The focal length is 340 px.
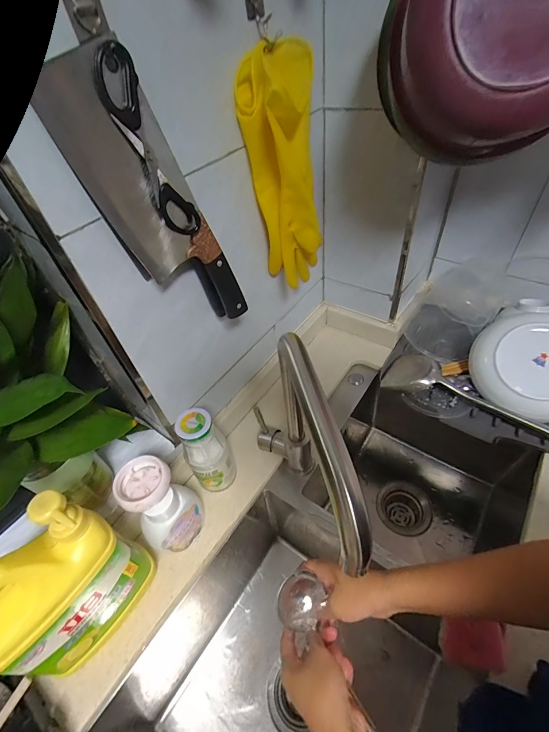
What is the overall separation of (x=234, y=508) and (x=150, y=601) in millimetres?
165

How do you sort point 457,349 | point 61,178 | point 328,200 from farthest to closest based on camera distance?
1. point 457,349
2. point 328,200
3. point 61,178

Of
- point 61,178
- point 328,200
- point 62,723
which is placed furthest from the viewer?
point 328,200

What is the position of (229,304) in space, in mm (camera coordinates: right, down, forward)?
(-59, -81, 448)

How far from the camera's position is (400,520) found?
0.744 metres

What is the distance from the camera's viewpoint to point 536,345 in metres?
0.569

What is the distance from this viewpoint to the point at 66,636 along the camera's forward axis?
35.4 cm

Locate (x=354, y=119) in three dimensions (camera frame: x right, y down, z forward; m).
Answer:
(0.121, -0.375, 0.517)

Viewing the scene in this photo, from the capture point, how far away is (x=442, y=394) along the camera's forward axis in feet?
2.082

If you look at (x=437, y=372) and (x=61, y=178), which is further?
(x=437, y=372)

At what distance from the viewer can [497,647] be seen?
38.4cm

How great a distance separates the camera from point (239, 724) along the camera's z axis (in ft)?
1.740

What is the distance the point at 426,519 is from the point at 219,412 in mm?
469

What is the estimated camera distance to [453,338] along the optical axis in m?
0.744

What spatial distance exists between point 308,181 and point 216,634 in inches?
29.78

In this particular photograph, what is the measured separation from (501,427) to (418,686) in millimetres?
434

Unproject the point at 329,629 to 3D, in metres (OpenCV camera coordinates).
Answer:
(0.064, 0.303, 0.391)

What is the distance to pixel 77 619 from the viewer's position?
0.361 m

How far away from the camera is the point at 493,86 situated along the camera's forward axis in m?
0.283

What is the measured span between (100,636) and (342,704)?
29.0 centimetres

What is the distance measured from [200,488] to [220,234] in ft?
1.347

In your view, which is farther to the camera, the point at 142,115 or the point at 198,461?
the point at 198,461
